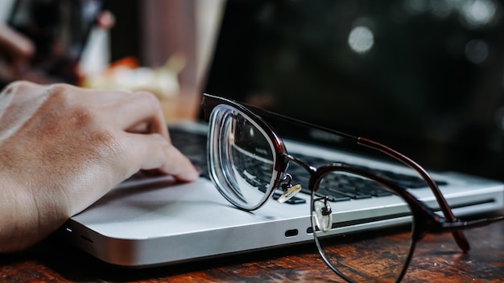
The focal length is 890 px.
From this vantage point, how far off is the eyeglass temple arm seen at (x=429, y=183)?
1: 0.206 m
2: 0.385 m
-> 2
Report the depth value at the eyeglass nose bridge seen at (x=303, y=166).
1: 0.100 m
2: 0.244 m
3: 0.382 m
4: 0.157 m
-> 3
